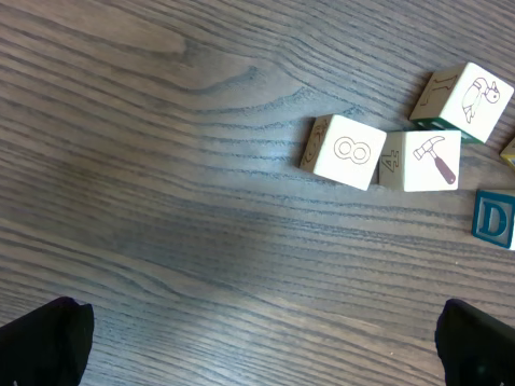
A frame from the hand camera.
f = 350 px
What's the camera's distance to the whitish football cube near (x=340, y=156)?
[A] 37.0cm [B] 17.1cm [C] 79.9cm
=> B
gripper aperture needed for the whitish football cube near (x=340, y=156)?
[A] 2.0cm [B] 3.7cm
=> B
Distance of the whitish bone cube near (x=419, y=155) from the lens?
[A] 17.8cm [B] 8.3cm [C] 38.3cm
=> A
